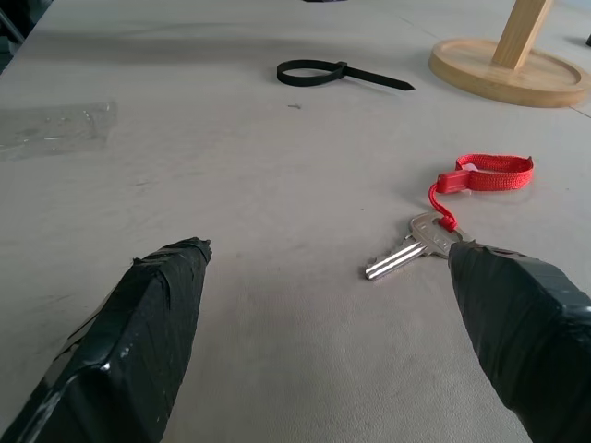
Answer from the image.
Depth-wise, pixel x=380, y=83 or pixel x=508, y=281: which comes first?
1) pixel x=508, y=281 2) pixel x=380, y=83
Answer: 1
Which is nearer to us in this shot, pixel x=91, y=228 or pixel x=463, y=145?
1) pixel x=463, y=145 2) pixel x=91, y=228
Answer: 2
Need depth of pixel x=102, y=119 from the camera.
1) 22.5cm 2) 13.4cm
Answer: 1
Give me the range from the camera to pixel x=250, y=201.
1) 7.3cm 2) 17.7cm 3) 11.4cm
Answer: 2
Check whether the distance from the camera to pixel x=134, y=141 is below 12cm.
1) No 2) Yes
Answer: 1
